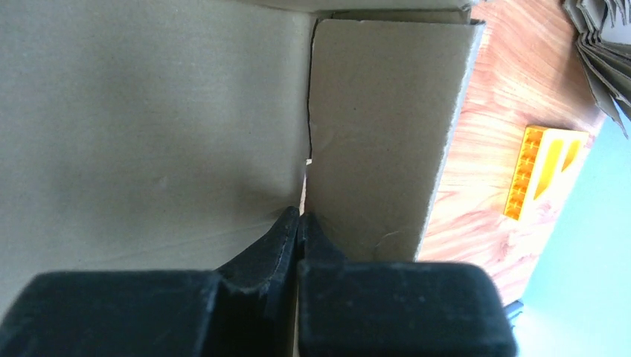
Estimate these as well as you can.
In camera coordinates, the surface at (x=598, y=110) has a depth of 15.2 inches.
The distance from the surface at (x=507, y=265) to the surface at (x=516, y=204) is 5.0 inches.
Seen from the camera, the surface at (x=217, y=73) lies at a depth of 4.6 inches.
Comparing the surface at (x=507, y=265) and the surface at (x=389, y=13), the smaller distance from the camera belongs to the surface at (x=389, y=13).
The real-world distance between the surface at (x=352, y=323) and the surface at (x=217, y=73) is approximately 4.3 inches.
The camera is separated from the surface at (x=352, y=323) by 1.2 inches.
